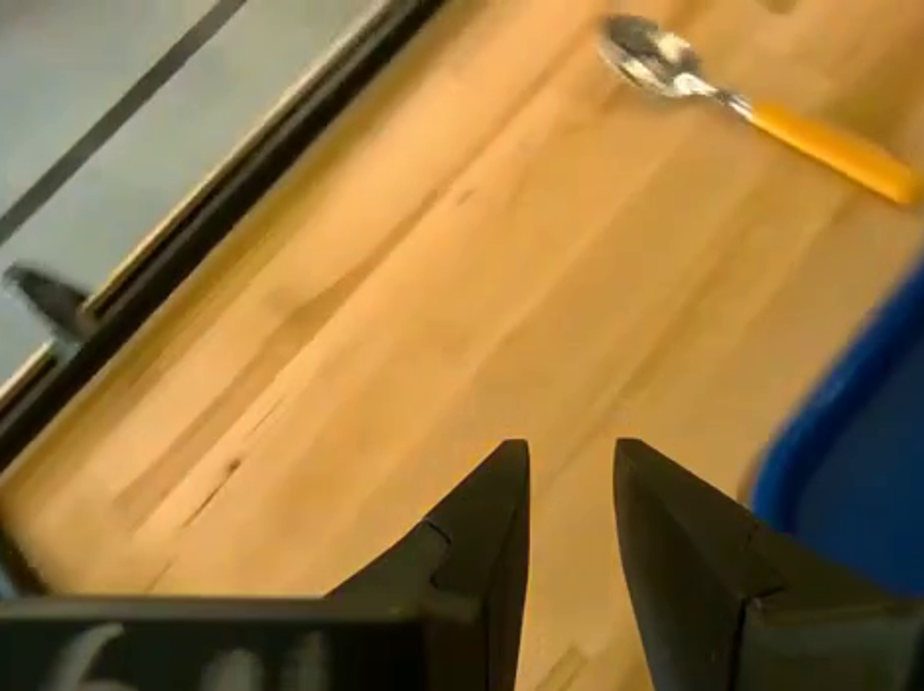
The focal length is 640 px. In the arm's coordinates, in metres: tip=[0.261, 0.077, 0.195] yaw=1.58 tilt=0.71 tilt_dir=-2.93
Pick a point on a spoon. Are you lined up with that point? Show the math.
Spoon: at (655, 58)
Where the gripper would land if lowered straight down: (618, 547)
Error right in the image ≈ 0.034 m
Error up in the image ≈ 0.261 m
Image right, in the arm's axes = (cos(yaw), sin(yaw)) = (cos(1.58), sin(1.58)) = (-0.009, 1.000)
Image up, in the arm's axes = (-sin(yaw), cos(yaw)) = (-1.000, -0.009)
Move = error right × image right + error up × image up = 0.034 × (-0.009, 1.000) + 0.261 × (-1.000, -0.009) = (-0.261, 0.032) m
Goal = tip + move = (0.261, 0.077) + (-0.261, 0.032) = (0.000, 0.109) m
Distance to move = √((-0.261)² + 0.032²) = 0.263 m
Lined up (within 0.02 m)? 0.263 ≥ 0.02, so no
